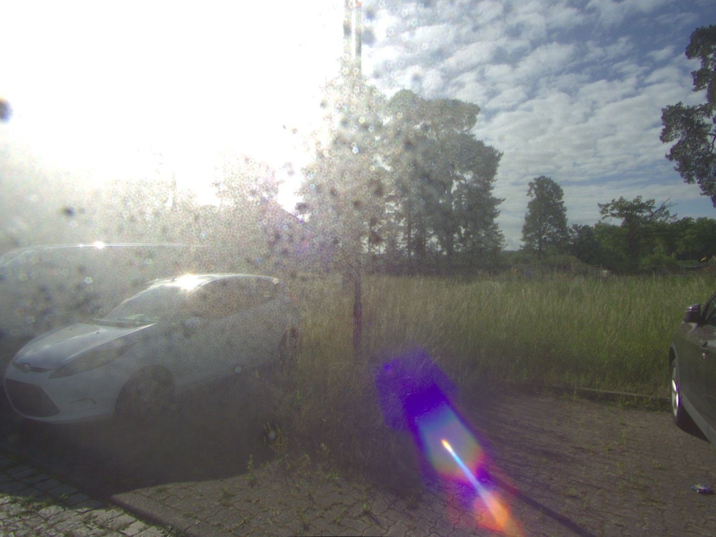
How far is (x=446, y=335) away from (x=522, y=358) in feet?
4.90

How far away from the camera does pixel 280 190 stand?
62.8 metres

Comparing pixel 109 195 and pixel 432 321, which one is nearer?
pixel 432 321

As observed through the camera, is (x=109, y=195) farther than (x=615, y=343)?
Yes

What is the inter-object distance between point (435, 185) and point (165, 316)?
141ft

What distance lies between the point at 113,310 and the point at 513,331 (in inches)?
225

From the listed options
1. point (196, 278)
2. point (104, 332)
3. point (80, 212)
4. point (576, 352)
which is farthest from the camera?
point (80, 212)

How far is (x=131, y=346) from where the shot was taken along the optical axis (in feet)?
14.0

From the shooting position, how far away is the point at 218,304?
6008 mm

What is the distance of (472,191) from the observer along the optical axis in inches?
1839

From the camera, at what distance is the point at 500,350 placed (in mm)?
6458

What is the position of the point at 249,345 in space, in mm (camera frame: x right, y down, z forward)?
(-1433, 982, 5737)

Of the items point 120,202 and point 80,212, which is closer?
point 80,212

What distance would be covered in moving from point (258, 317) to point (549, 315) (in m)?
5.03

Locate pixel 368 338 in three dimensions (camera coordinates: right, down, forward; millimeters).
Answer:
(105, 752, 4871)

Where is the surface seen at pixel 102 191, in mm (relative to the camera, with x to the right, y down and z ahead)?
(-37486, -10865, 63015)

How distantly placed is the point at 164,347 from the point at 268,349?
1731mm

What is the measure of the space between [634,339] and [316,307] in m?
6.97

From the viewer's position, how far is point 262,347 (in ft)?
19.5

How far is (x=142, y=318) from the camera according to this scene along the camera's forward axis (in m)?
4.94

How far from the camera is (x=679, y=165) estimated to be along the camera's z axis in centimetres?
3888

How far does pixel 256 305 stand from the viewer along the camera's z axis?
5975mm

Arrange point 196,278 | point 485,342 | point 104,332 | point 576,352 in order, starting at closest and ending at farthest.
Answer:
1. point 104,332
2. point 196,278
3. point 576,352
4. point 485,342
